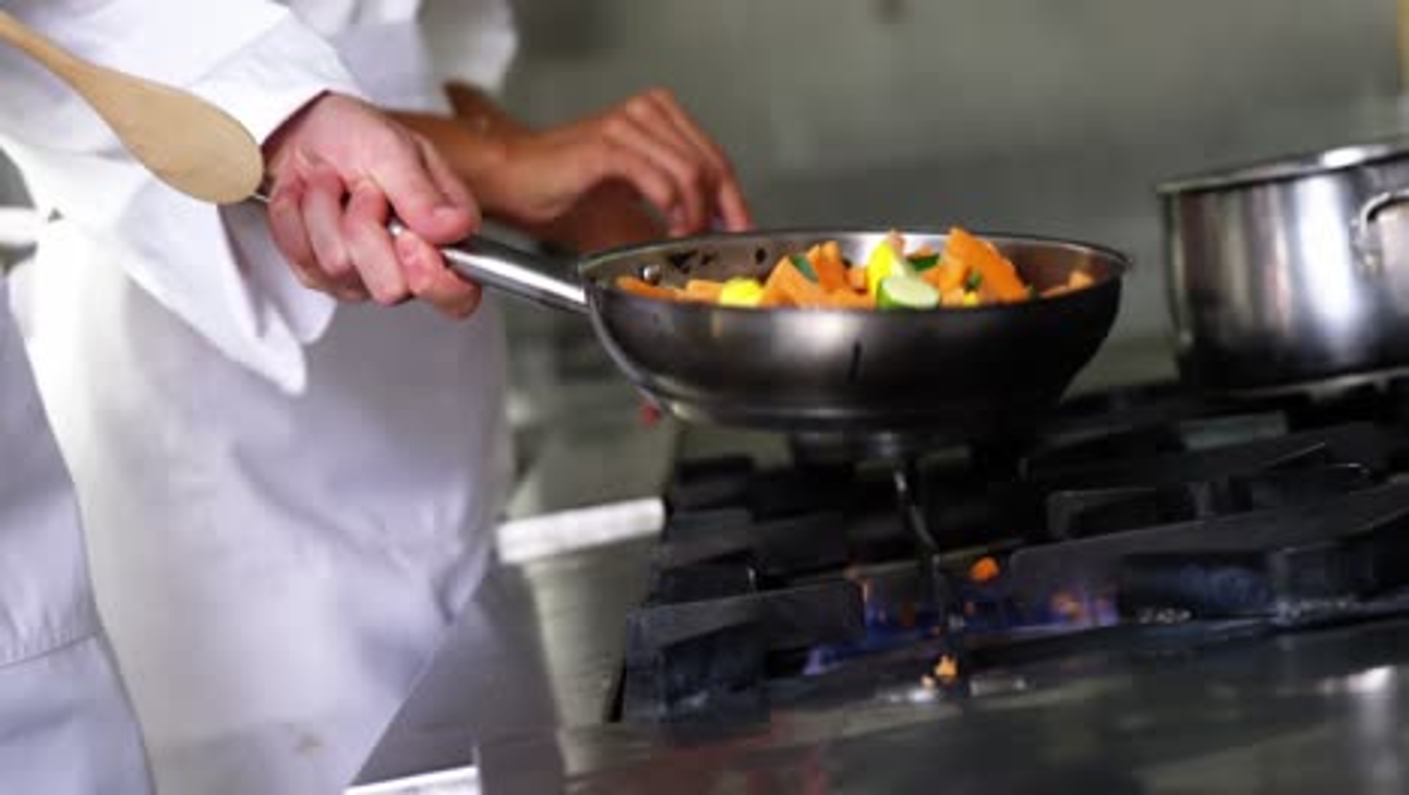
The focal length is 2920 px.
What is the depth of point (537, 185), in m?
1.865
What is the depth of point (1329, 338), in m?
1.583
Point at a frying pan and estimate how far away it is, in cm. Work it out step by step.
Pixel: (826, 344)
Endpoints: (453, 266), (1091, 356)
Size in the image = sqrt((1091 - 453)^2 + (356 - 266)^2) = 644 px
True size ≈ 29.0 cm
Distance from the camera = focal length * true size / size in the image = 2920 * 29.0 / 644 = 131.5 cm
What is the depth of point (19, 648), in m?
1.460
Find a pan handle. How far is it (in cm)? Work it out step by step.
Pixel: (504, 269)
Endpoints: (263, 188), (585, 296)
Size in the image = sqrt((585 - 263)^2 + (296 - 188)^2) = 340 px
True size ≈ 16.8 cm
Distance from the camera = focal length * true size / size in the image = 2920 * 16.8 / 340 = 144.3 cm
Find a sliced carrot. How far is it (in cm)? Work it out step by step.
Pixel: (985, 266)
Endpoints: (949, 230), (1025, 299)
Size in the image = sqrt((1025 - 949)^2 + (299 - 230)^2) = 103 px
True size ≈ 4.9 cm
Distance from the camera = focal length * true size / size in the image = 2920 * 4.9 / 103 = 138.9 cm
